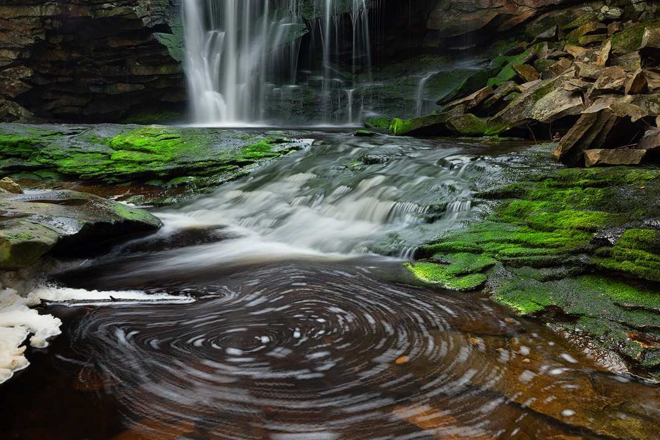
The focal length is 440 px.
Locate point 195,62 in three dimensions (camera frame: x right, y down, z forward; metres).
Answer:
(-4.71, -5.55, 15.08)

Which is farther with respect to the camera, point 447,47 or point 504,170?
point 447,47

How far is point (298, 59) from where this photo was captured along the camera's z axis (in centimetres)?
1561

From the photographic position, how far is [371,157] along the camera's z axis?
7.56 meters

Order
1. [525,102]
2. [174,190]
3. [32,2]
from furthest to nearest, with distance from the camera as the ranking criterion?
[32,2]
[525,102]
[174,190]

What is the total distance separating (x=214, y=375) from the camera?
2583 millimetres

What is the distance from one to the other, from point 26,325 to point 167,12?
550 inches

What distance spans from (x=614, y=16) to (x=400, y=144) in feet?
24.6

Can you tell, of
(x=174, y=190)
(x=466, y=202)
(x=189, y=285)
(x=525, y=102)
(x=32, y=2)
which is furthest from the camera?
(x=32, y=2)

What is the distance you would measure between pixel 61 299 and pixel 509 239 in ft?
13.0

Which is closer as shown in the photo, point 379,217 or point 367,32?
point 379,217

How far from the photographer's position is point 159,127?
1005 cm

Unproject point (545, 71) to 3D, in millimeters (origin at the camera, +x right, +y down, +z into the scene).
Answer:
(5192, -3606, 10644)

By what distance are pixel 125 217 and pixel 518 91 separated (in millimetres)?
8861

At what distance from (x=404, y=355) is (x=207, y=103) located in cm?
1425

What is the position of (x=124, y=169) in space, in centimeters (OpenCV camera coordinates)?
(-395, -99, 838)

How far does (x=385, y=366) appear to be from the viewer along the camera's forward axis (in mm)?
2654

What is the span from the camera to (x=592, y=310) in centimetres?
316

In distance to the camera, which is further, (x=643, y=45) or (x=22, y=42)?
(x=22, y=42)

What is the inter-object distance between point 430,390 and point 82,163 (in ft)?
27.7

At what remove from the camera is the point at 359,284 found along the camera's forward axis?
390cm

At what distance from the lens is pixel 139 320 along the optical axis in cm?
327

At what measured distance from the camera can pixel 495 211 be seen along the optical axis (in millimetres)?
4945
